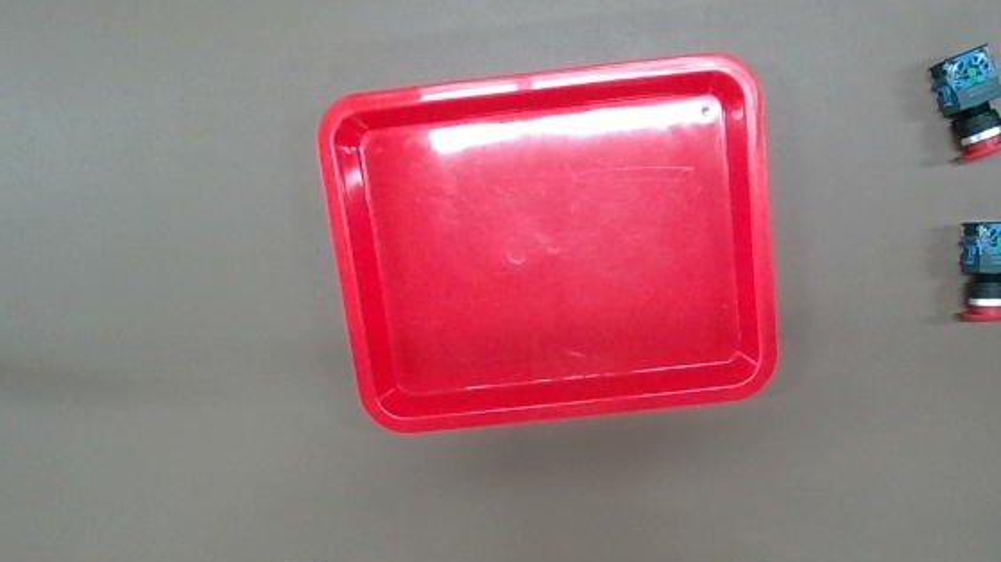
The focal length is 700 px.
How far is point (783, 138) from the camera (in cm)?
54.0
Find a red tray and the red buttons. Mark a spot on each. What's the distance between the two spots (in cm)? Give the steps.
Red tray: at (342, 244), depth ≈ 52.9 cm
Red buttons: at (971, 106), depth ≈ 51.2 cm
Offset in the image plane ≈ 48.2 cm
Depth offset = 52.9 − 51.2 = 1.7 cm
Total distance = √(offset in the image plane² + depth offset²) = √(48.2² + 1.7²) = 48.2 cm
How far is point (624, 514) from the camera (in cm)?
59.7
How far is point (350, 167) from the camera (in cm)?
53.1
